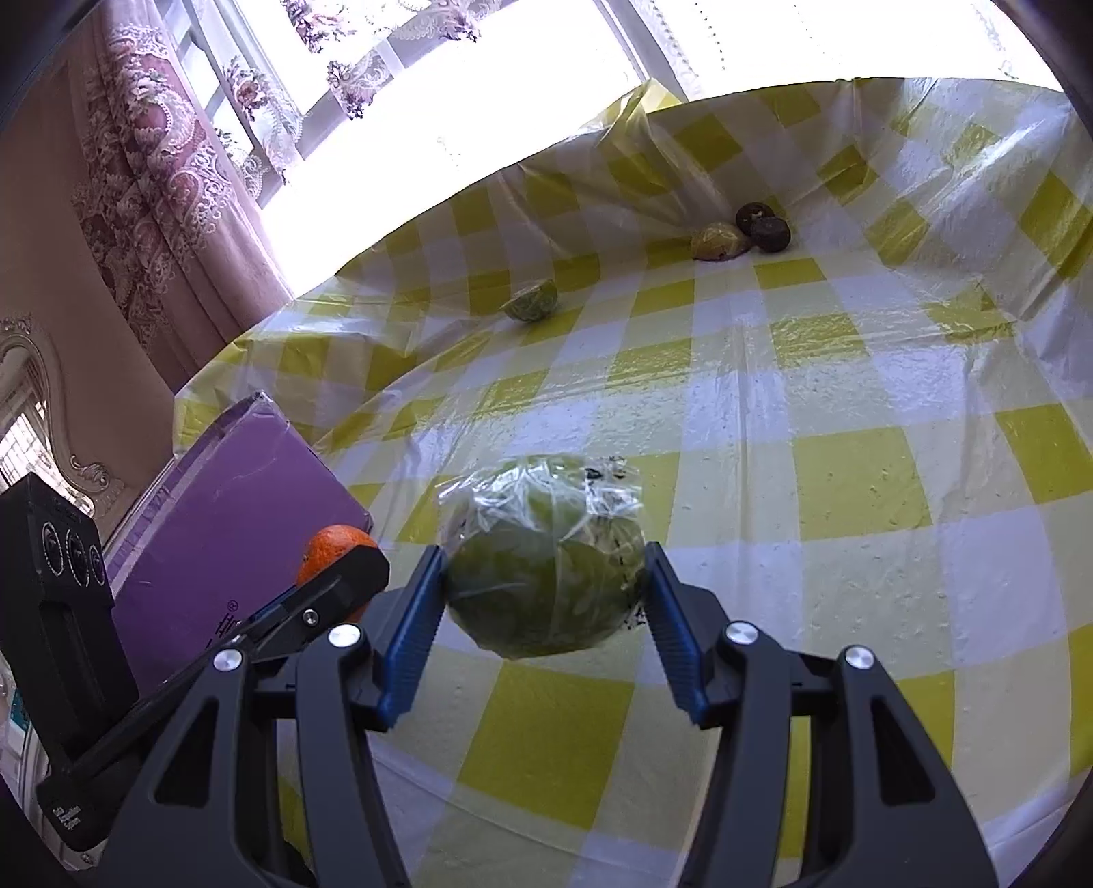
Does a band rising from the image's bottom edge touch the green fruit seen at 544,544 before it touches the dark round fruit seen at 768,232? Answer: Yes.
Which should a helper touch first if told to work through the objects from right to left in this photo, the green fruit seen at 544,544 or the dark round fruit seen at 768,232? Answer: The dark round fruit.
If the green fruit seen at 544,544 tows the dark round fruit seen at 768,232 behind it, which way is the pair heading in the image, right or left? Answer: Left.
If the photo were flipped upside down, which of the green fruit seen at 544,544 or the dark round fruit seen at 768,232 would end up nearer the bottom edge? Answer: The dark round fruit.
